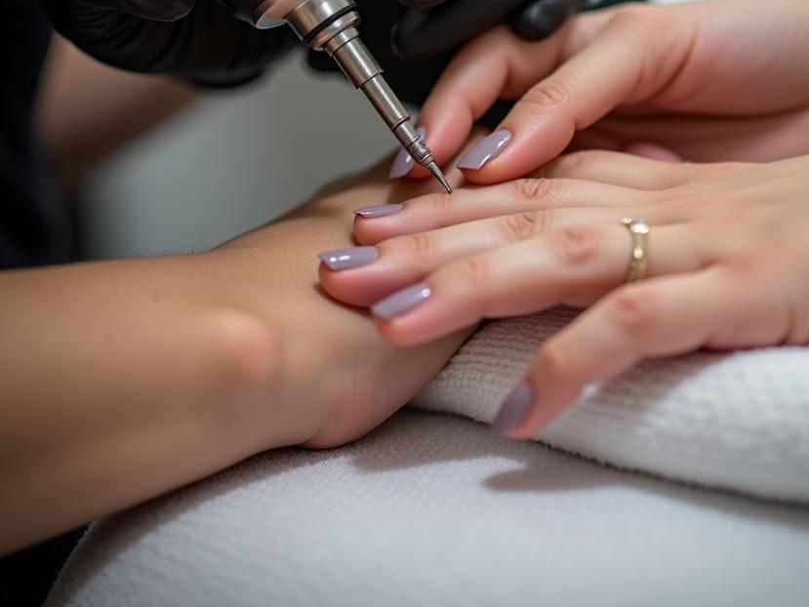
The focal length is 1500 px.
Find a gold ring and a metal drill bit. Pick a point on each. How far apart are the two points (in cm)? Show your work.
Gold ring: pixel (636, 249), depth: about 40.6 cm
Metal drill bit: pixel (381, 97), depth: about 43.6 cm
Difference in the image plane: about 8.3 cm
Depth difference = 43.6 - 40.6 = 3.0 cm
Straight-line distance = sqrt(difference in the image plane^2 + depth difference^2) = sqrt(8.3^2 + 3.0^2) = 8.8 cm
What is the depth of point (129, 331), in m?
0.387
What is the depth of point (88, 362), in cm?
37.8
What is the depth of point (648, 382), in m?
0.394
